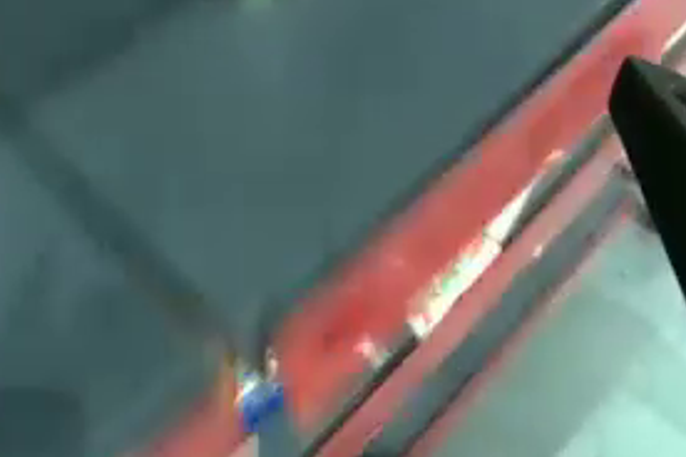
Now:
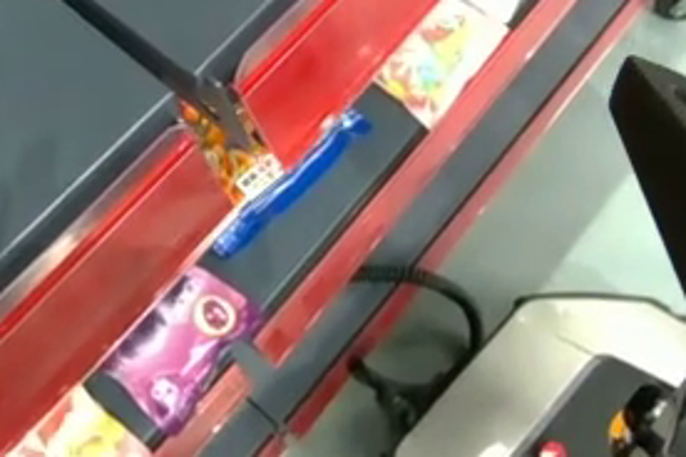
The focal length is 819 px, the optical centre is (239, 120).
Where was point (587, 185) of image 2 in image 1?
[572, 393]
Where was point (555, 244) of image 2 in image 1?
[539, 453]
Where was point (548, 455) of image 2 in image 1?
out of view
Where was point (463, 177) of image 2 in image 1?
[451, 374]
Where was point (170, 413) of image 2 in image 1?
out of view
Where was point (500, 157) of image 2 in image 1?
[488, 358]
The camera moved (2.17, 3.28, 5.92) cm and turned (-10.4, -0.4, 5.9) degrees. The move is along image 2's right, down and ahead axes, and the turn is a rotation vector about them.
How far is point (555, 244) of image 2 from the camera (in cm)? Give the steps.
In image 1: (539, 453)
Lens distortion: small
With the camera's turn undone = (539, 453) rotated by (10.4, 0.4, -5.9) degrees = (554, 260)
Parallax in y = 260 - 244 = 16 px
Pixels from centre = 260 - 120 = 140 px
Depth = (focal length * move down - pixels from centre * move ahead) / parallax = (819 * 3.28 - 140 * 5.92) / 16 = (2686.32 - 828.8) / 16 = 1857.52 / 16 = 116.1 cm
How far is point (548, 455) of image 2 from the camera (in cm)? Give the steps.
In image 1: out of view, so can't triangulate
Depth ≈ 88.2 cm
